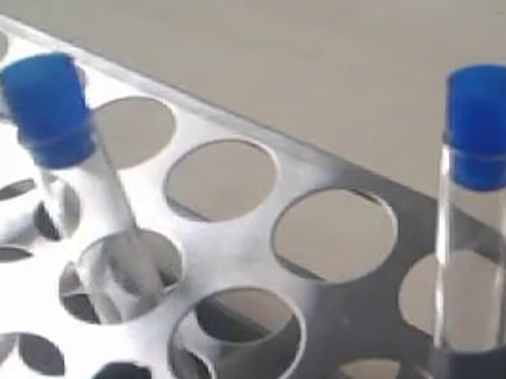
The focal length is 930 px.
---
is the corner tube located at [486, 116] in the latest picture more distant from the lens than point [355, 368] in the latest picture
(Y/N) N.
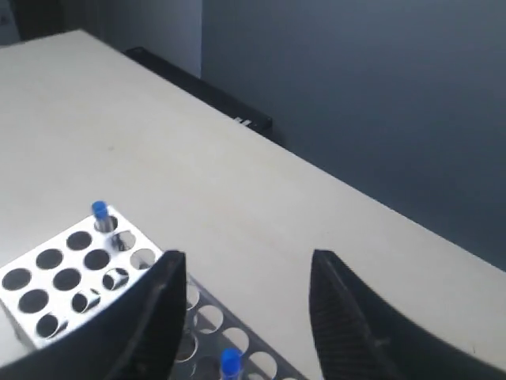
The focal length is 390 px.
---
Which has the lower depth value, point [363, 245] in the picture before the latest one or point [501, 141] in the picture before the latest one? point [501, 141] in the picture before the latest one
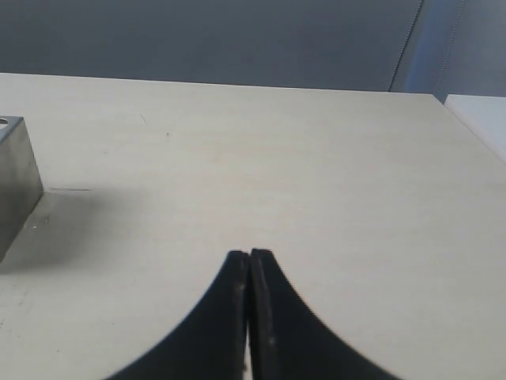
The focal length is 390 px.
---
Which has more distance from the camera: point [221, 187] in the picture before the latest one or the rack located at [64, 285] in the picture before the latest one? point [221, 187] in the picture before the latest one
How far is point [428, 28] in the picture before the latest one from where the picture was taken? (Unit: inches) 26.3
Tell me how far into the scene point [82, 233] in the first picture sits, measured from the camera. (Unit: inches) 6.2
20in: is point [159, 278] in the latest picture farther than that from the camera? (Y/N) N.
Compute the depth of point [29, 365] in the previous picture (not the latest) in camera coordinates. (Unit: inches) 2.4
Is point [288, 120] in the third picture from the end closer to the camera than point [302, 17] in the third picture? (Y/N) Y.
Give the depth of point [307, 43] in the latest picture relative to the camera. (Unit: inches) 33.9
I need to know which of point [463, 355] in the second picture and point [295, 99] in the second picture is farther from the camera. point [295, 99] in the second picture
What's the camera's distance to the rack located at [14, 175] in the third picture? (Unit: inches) 13.5
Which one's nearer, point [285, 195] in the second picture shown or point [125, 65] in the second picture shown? point [285, 195] in the second picture shown
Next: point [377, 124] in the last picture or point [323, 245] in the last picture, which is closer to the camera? point [323, 245] in the last picture
